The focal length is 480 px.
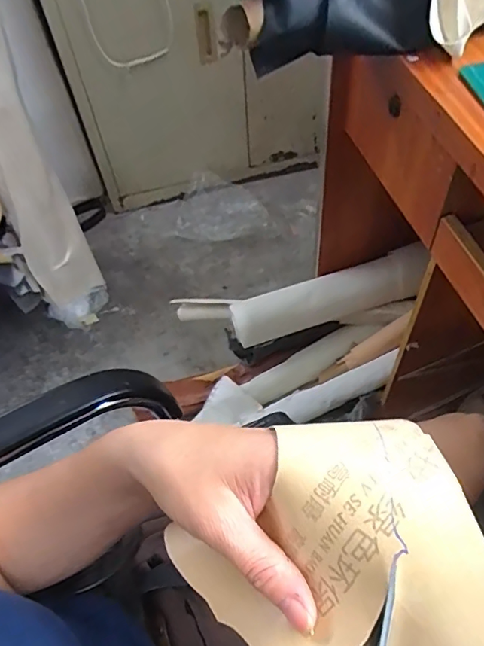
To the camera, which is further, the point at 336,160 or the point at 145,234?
the point at 145,234

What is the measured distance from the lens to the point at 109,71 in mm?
1338

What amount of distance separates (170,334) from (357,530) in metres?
1.16

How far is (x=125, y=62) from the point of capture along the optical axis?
4.363 feet

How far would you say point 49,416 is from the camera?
0.44 metres

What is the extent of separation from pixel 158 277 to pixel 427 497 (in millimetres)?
1326

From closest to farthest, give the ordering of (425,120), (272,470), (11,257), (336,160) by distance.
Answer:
(272,470) < (425,120) < (336,160) < (11,257)

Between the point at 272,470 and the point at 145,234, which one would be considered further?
the point at 145,234

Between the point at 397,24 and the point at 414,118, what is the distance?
8.6 cm

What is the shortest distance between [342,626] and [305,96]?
1506 millimetres

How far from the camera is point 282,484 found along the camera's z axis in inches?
7.40

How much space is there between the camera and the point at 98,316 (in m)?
1.33

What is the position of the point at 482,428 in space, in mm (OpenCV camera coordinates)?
(288, 132, 542)

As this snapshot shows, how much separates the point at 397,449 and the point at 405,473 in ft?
0.04

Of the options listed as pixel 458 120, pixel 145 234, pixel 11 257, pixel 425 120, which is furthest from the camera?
pixel 145 234

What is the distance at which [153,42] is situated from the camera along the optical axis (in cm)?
130.2

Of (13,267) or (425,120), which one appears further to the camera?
(13,267)

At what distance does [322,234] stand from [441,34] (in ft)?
1.40

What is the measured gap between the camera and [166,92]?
142.6 cm

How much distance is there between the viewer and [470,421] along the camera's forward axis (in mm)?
544

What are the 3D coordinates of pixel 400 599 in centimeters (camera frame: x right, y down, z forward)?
(6.1, 10.7, 16.1)

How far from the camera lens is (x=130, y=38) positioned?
50.25 inches

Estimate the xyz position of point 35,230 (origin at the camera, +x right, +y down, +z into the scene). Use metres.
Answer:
(-0.474, -0.183, 1.218)
